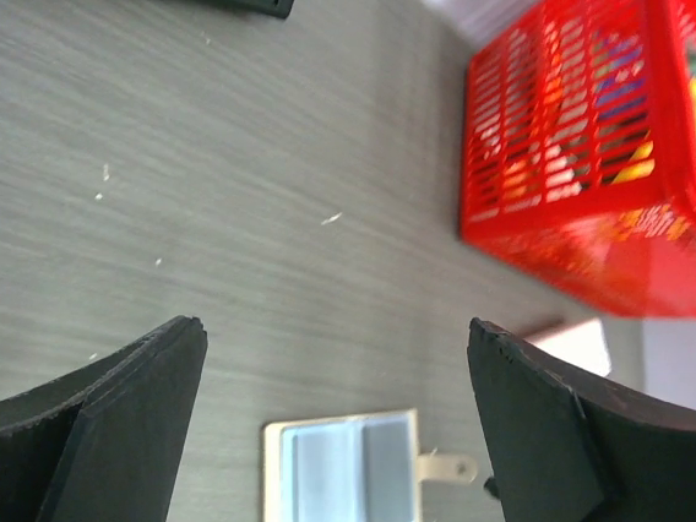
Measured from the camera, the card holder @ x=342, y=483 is 15.0 in away.
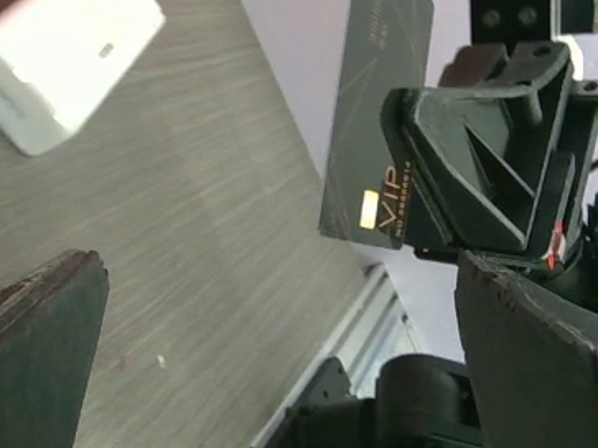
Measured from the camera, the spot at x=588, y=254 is 12.8 in away.
